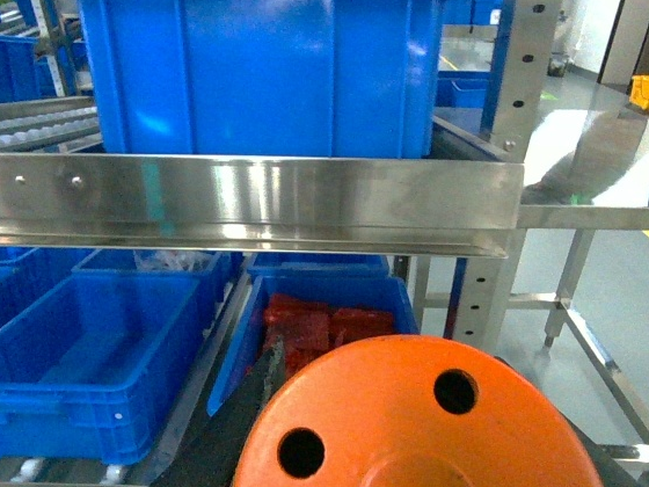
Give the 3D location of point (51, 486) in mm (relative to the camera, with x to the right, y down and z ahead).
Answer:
(-435, 388, 729)

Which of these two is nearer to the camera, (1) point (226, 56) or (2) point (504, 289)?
(1) point (226, 56)

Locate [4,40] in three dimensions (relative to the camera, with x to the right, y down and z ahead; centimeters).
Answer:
(-78.3, -49.8, 115.2)

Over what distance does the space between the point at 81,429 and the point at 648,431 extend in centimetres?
119.1

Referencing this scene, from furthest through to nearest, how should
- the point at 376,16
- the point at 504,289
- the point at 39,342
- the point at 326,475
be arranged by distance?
the point at 39,342 > the point at 504,289 > the point at 376,16 > the point at 326,475

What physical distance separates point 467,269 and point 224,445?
2.064 feet

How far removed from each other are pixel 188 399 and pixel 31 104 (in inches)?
31.29

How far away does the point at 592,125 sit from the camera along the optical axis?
3.584 feet

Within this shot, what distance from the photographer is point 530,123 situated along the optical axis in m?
0.558

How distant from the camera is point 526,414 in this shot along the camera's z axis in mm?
75

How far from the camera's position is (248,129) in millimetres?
443

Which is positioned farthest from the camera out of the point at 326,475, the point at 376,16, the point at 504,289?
the point at 504,289

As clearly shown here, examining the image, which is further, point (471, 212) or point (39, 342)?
point (39, 342)

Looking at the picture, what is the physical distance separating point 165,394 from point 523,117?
76.6 cm

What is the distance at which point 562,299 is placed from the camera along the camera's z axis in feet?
4.870

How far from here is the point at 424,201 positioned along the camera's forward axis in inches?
17.95

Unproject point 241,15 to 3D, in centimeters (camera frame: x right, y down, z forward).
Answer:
(-7.1, -19.4, 40.2)

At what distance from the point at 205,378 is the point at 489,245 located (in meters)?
0.710

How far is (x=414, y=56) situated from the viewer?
417mm

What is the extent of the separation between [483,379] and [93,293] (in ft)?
3.897

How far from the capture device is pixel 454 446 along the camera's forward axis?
0.222ft

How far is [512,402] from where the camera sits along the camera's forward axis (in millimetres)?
77

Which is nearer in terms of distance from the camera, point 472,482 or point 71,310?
point 472,482
